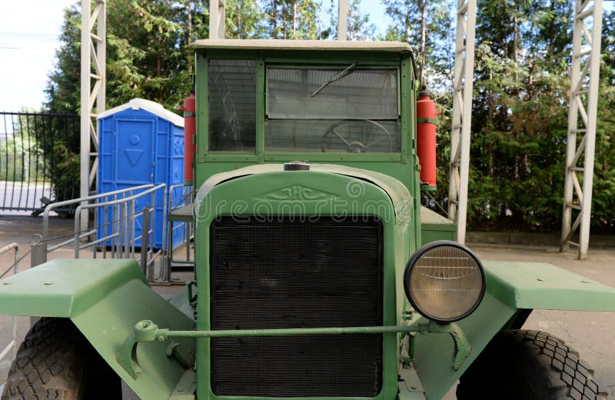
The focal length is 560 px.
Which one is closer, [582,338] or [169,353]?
[169,353]

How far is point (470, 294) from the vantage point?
94.7 inches

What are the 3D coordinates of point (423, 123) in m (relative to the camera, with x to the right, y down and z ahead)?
(0.78, -0.51, 3.75)

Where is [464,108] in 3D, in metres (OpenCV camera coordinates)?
(2.79, -1.63, 9.94)

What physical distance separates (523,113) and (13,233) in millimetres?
10787

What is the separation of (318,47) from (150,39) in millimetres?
13516

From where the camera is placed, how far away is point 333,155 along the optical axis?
134 inches

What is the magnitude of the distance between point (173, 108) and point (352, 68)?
11.7m

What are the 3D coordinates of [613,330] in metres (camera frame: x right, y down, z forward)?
(3.15, 1.34, 5.77)

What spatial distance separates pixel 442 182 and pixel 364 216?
10028 mm

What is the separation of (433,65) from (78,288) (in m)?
13.5

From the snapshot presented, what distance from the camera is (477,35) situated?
13.9m

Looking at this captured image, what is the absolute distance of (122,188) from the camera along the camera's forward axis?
32.3ft

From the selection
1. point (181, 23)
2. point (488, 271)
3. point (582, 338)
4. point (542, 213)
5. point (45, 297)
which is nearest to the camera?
point (45, 297)

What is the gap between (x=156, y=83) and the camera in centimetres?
1480

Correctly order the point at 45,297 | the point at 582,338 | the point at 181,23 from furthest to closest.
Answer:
the point at 181,23 > the point at 582,338 > the point at 45,297

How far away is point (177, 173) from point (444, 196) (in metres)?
6.00

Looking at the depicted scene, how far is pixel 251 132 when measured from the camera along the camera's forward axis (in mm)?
3439

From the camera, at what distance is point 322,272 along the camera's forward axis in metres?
2.56

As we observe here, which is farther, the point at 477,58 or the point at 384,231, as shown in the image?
the point at 477,58

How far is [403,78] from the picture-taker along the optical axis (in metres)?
3.42

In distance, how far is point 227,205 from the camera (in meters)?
2.51

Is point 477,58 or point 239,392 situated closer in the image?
point 239,392
